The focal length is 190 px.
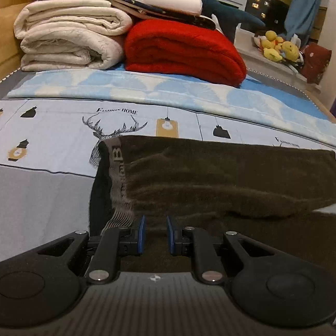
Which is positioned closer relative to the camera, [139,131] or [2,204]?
[2,204]

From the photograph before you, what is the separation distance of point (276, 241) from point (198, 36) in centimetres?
77.5

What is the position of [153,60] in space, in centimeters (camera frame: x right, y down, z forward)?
(-5.8, -48.1, 76.2)

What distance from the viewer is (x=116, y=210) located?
11.96 inches

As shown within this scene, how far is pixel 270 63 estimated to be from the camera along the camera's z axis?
1166mm

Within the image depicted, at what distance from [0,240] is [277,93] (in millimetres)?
1406

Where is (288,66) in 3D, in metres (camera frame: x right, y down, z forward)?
(1.029, -0.854, 1.218)

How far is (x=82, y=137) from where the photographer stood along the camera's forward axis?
45.3cm

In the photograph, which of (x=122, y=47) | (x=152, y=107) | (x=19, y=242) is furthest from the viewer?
(x=122, y=47)

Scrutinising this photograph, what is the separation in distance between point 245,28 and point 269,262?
8.063ft

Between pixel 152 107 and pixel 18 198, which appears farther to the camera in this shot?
pixel 152 107

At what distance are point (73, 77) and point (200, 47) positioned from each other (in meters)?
0.554

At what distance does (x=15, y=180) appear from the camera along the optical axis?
1.065 ft

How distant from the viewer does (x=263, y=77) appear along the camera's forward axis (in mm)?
1161

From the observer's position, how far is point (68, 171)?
14.69 inches

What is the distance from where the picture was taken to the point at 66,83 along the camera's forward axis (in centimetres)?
64.3

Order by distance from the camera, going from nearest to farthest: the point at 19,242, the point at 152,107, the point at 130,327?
the point at 130,327 → the point at 19,242 → the point at 152,107

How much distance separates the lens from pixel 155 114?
57.3cm

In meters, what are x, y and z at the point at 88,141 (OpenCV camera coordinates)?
(-0.196, -0.068, 0.448)

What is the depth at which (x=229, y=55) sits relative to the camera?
71.8 centimetres

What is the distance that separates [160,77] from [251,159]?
53.0 centimetres

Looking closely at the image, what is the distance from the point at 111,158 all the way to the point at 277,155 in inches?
18.70

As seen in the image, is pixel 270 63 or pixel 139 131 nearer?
pixel 139 131
